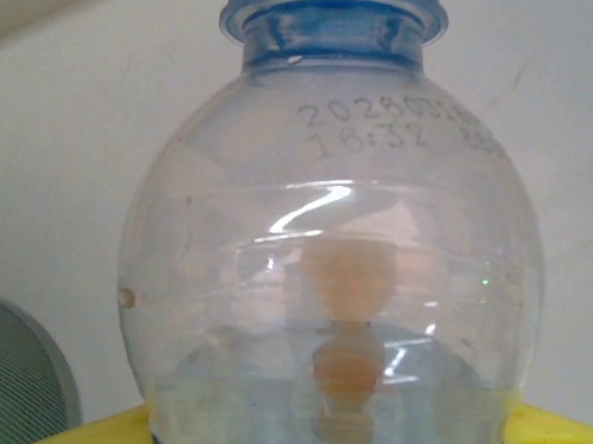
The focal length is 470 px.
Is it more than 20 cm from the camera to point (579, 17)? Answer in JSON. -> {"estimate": true}
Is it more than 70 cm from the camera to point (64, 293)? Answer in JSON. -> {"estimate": false}
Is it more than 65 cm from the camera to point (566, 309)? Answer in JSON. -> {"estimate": false}
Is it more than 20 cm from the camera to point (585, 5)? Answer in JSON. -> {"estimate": true}
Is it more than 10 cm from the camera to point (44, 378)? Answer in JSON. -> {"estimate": true}
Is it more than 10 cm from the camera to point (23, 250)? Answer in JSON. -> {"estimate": true}
